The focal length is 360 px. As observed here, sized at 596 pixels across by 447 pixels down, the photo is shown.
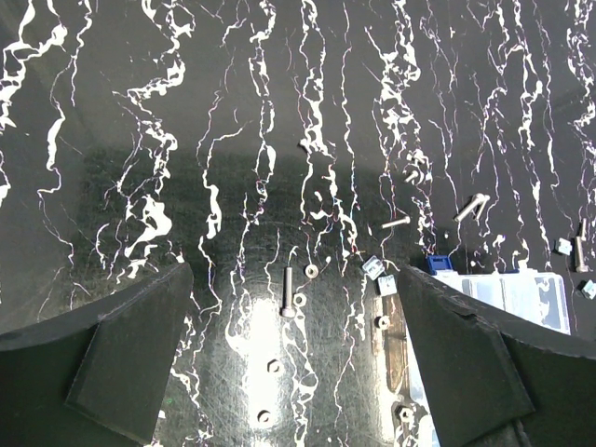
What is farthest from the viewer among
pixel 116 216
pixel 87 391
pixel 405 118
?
pixel 405 118

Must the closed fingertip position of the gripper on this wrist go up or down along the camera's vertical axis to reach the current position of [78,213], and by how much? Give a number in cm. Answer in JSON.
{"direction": "up", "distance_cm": 3.1}

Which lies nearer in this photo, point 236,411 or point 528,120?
point 236,411

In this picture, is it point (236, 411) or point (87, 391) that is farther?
point (236, 411)

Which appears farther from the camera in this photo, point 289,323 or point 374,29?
point 374,29

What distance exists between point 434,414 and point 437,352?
0.02 m

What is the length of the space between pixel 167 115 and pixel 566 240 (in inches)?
20.88

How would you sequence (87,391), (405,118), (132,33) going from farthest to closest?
(405,118) > (132,33) > (87,391)

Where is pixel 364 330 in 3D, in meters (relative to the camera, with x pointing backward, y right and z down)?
(-0.380, 0.068, 0.108)

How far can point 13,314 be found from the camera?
0.948ft

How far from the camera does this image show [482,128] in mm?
477

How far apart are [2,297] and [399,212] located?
1.258 feet

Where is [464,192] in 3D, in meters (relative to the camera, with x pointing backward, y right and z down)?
(-0.450, 0.206, -0.043)

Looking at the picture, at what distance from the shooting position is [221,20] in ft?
1.27

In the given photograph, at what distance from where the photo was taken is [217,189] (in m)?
0.36

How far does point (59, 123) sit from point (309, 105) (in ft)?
0.80

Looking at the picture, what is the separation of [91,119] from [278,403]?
316mm

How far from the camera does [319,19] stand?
16.75 inches

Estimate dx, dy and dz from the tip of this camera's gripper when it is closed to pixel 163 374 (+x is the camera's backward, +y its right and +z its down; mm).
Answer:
(28, -44, 31)

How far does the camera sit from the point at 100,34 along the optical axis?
345 millimetres

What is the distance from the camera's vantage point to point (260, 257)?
1.175ft

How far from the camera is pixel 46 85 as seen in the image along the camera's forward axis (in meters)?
0.32

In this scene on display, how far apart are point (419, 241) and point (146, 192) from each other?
296 mm

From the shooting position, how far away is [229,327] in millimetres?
339

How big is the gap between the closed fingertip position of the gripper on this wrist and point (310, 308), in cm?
22.6

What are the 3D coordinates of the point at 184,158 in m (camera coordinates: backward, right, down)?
(-0.351, -0.111, -0.066)

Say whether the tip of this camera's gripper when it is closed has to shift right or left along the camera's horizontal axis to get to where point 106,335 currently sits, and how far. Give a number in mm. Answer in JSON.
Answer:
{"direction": "left", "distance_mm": 43}
